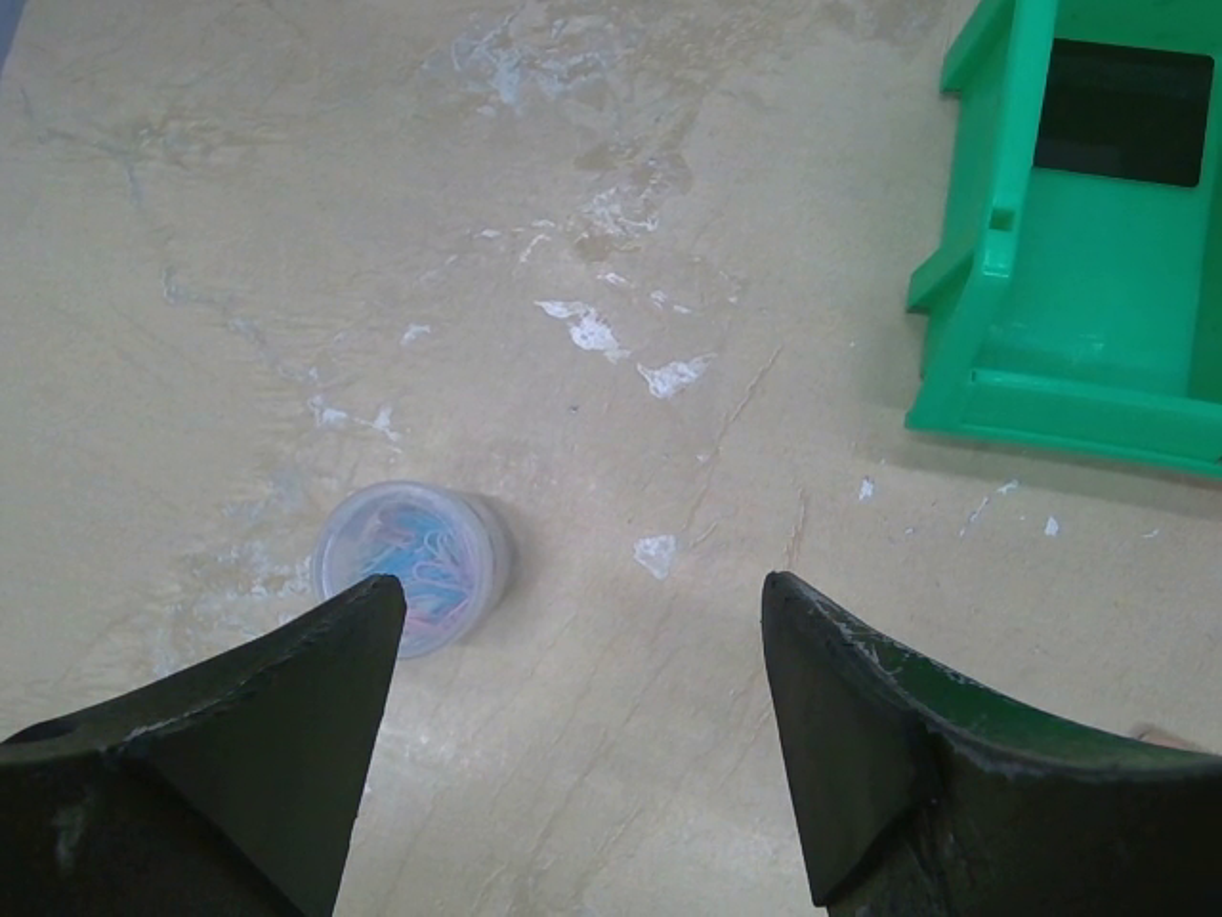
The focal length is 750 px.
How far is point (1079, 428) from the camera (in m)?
0.25
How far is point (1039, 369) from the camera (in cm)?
28.6
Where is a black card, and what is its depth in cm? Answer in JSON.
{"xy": [1127, 115], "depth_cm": 29.0}
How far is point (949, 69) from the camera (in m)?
0.29
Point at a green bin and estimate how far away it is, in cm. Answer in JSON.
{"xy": [1068, 287], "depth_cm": 28.7}
